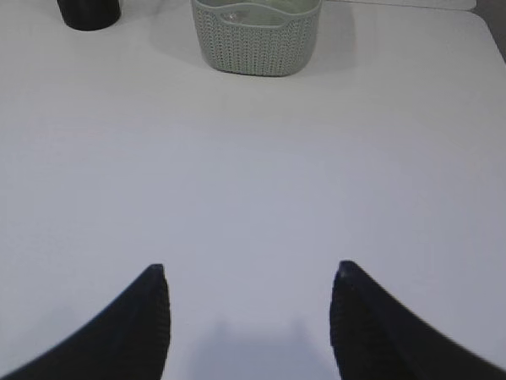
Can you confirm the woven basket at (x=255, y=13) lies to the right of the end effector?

yes

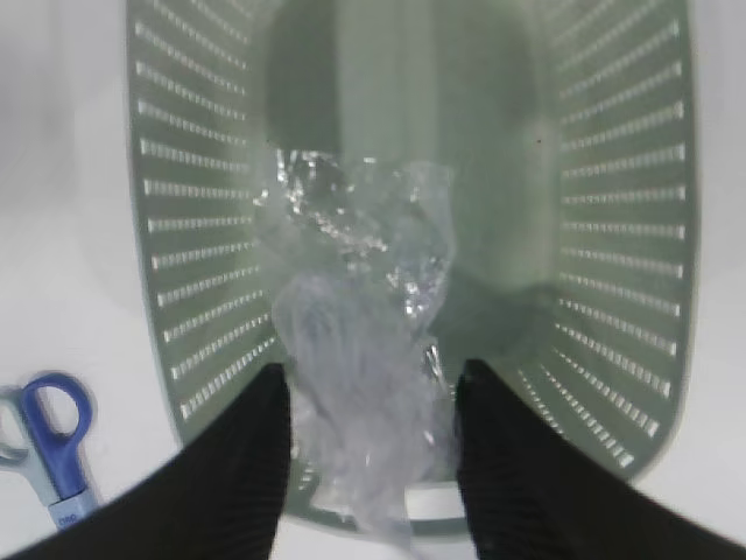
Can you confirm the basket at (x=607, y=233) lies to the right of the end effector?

yes

